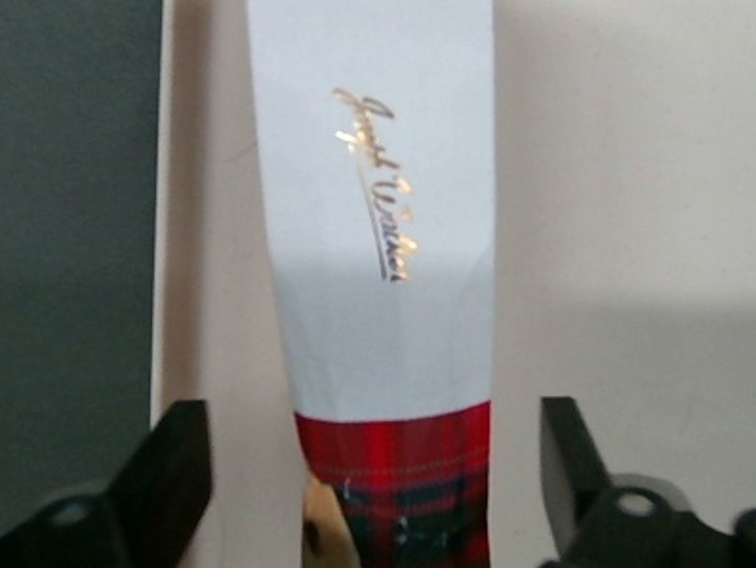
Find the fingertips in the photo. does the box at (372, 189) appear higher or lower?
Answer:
higher
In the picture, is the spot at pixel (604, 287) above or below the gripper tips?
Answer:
above
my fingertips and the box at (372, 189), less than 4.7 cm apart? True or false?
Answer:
false
